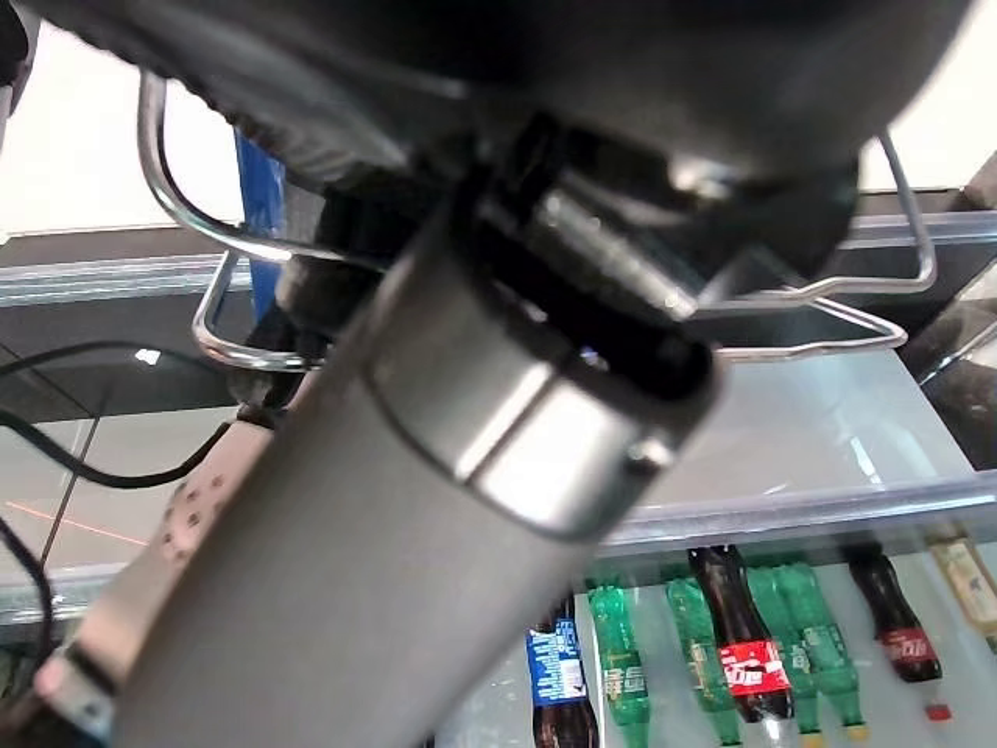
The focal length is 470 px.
Estimate how far from the lens the red label at column 753, row 666 is. [centimetres]
47.5
How wide is the red label at column 753, row 666, for grasping purposes? [centimetres]
5.6
